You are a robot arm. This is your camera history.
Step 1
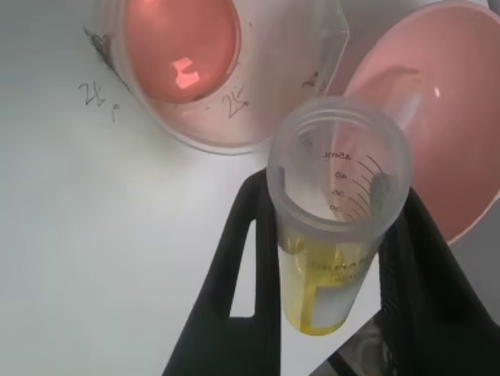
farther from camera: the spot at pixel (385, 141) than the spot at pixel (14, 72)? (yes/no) no
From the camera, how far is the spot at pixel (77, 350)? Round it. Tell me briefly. It's 28cm away.
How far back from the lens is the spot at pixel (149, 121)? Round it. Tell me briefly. About 25cm from the camera.
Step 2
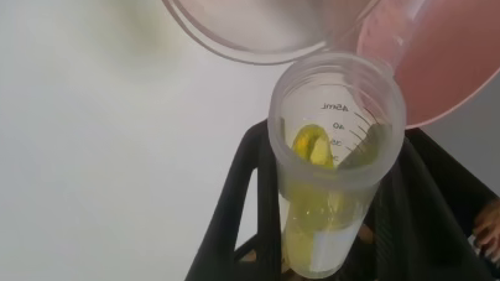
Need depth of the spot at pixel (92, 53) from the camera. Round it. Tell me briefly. The camera is 20cm from the spot at pixel (92, 53).
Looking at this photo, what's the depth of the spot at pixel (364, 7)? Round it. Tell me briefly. Maybe 17cm.
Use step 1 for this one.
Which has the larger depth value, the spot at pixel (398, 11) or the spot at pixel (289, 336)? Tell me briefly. The spot at pixel (289, 336) is farther.
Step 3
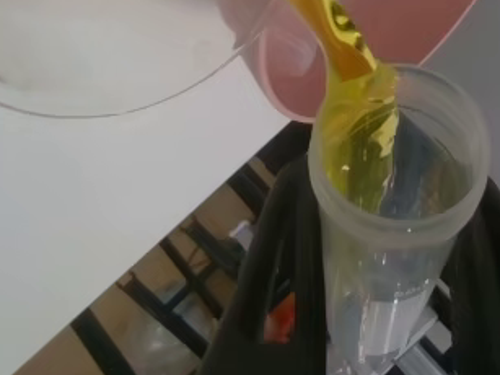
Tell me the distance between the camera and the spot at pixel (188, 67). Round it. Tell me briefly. 28cm.
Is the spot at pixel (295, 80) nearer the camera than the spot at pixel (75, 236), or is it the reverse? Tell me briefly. The spot at pixel (295, 80), by the look of it.
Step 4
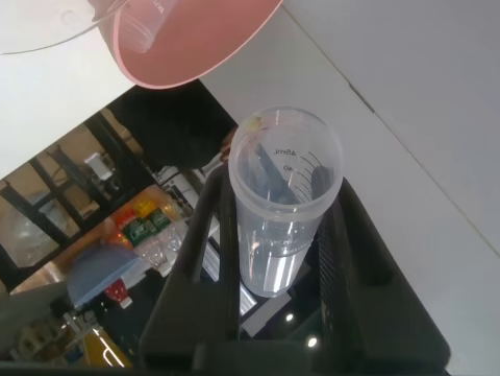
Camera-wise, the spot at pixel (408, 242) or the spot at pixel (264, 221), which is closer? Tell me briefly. Going with the spot at pixel (264, 221).
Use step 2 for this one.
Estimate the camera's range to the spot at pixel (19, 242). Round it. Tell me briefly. Its depth is about 26cm.
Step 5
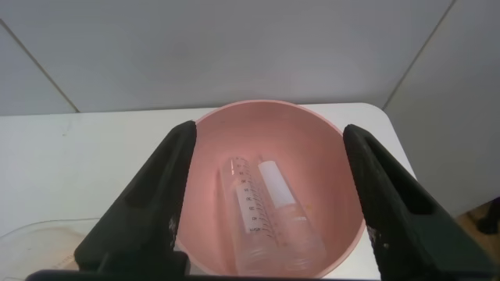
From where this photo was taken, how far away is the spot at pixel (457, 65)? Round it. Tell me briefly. That's 28cm.
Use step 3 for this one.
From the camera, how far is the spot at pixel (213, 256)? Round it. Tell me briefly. Close to 102cm.
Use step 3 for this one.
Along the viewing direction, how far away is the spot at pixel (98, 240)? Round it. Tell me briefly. Looks like 34cm.
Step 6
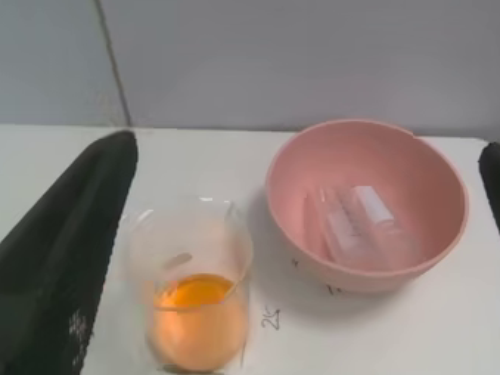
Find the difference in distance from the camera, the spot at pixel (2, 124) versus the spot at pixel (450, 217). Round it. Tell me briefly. The spot at pixel (2, 124) is farther by 16cm.
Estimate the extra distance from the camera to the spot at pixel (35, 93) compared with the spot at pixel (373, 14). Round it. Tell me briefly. I'd say 9cm.
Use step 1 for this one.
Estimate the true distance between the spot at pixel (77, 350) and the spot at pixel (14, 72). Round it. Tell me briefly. That's roughly 17cm.
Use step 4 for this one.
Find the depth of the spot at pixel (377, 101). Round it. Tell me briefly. Its depth is about 37cm.
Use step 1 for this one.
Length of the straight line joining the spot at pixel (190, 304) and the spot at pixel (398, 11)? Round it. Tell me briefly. ~25cm
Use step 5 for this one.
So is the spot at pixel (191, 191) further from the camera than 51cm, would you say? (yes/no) no
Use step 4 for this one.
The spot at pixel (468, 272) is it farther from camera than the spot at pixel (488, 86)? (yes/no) yes
